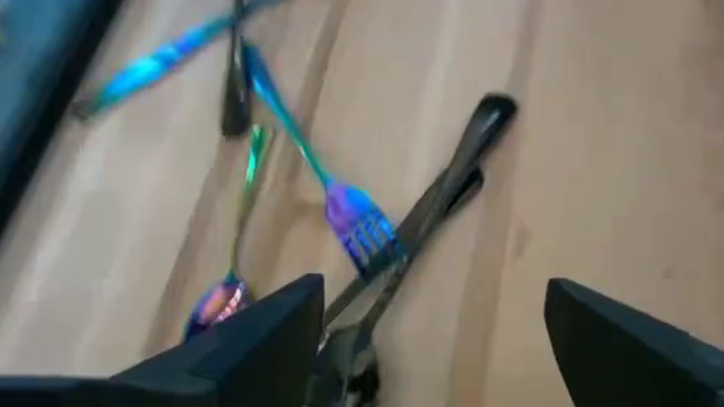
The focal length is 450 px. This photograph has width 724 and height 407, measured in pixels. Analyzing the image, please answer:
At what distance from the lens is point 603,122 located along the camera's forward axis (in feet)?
0.68

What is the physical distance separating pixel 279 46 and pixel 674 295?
10.46 inches

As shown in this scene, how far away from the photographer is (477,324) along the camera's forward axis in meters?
0.19

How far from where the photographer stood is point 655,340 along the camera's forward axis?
66 millimetres

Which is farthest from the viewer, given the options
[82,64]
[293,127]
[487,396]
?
[82,64]

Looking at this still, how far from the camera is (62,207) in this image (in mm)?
316

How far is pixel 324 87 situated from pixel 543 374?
0.652ft

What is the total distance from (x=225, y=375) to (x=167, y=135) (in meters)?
0.28

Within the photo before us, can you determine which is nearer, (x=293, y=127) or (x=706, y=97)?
(x=706, y=97)

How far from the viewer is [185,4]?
1.174ft

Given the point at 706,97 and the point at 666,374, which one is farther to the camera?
the point at 706,97

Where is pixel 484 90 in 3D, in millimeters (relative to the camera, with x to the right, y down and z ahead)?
(66, -60, 237)

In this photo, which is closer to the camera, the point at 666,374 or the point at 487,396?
the point at 666,374

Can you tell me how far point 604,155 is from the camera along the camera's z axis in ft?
0.66

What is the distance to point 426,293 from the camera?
0.676 ft

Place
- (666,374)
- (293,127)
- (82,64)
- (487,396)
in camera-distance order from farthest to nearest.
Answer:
(82,64), (293,127), (487,396), (666,374)

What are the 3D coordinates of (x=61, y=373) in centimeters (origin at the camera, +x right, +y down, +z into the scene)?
(-17.0, 9.7, 26.2)

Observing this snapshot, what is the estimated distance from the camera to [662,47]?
0.689 ft

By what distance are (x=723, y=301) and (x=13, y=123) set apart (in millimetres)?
450

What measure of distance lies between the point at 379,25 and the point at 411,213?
0.13 m

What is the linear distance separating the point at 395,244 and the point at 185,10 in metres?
0.26

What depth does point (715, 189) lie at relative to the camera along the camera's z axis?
0.18 metres

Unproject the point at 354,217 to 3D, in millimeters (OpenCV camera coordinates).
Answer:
(-3, 7, 230)
